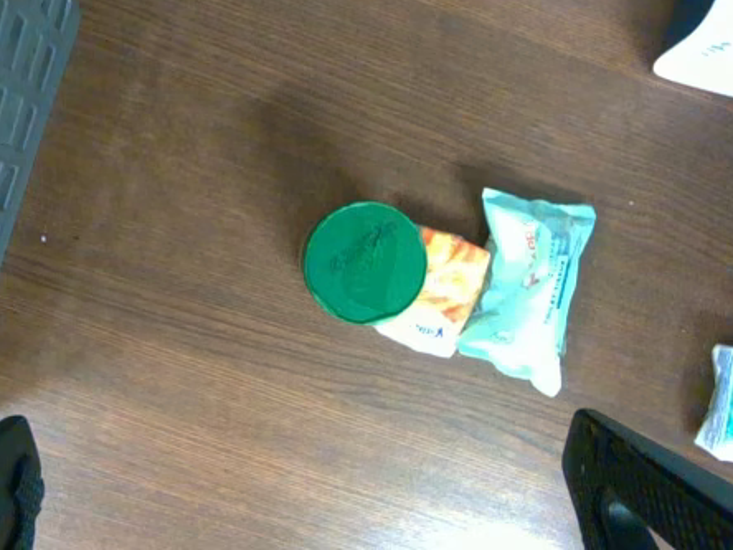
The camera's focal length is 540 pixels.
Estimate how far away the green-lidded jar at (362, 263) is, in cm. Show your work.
True span: about 6.5 cm
Edges: (302, 263), (425, 263)
Span in pixels = 425 - 302 = 123 px
Distance from the camera = focal length * true span / span in pixels = 540 * 6.5 / 123 = 28.5 cm
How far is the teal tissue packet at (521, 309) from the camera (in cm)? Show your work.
True span: about 11.6 cm
Edges: (510, 375), (540, 201)
Span in pixels = sqrt((540 - 510)^2 + (375 - 201)^2) = 177 px
Distance from the camera = focal length * true span / span in pixels = 540 * 11.6 / 177 = 35.4 cm
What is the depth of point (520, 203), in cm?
35.1
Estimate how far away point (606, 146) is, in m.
0.373
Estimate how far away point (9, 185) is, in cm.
32.4
